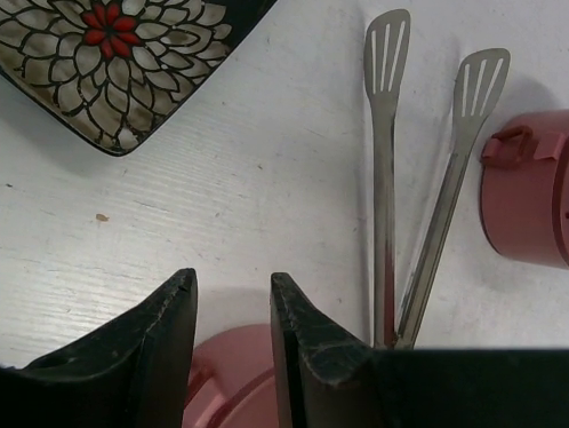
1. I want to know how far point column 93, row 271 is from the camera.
I'd estimate 24.5cm.
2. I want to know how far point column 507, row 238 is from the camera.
I'd estimate 41.8cm.
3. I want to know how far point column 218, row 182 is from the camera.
I'd estimate 28.2cm.
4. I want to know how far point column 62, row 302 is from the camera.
I'd estimate 23.7cm.
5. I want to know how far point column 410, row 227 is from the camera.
I'd estimate 38.1cm.
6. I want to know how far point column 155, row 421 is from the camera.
I'd estimate 8.1cm.
